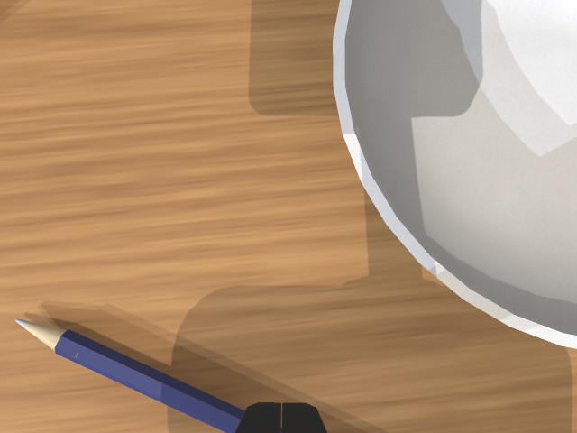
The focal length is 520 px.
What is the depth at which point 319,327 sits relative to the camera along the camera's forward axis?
0.155 meters

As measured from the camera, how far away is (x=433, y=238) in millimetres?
142

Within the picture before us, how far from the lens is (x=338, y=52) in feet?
0.426

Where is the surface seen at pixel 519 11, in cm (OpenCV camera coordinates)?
(7.6, -6.7, 17.0)

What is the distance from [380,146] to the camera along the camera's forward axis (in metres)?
0.148

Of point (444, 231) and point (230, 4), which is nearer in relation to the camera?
point (444, 231)

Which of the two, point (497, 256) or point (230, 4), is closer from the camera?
point (497, 256)

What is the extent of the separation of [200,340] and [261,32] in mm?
100

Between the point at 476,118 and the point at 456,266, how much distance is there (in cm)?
5.3

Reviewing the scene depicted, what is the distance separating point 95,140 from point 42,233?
0.107 ft

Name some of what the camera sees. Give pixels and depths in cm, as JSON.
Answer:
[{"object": "pencil", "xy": [138, 376], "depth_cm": 14.4}, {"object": "bowl", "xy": [471, 144], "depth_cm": 16.2}]

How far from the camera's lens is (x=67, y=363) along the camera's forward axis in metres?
0.151

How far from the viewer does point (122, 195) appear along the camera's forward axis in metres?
0.160

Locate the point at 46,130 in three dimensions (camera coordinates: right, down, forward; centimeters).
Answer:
(-7.6, -2.7, 16.2)

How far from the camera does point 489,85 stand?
16.5 centimetres

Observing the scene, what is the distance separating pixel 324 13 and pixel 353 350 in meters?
0.109

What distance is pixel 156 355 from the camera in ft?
0.499
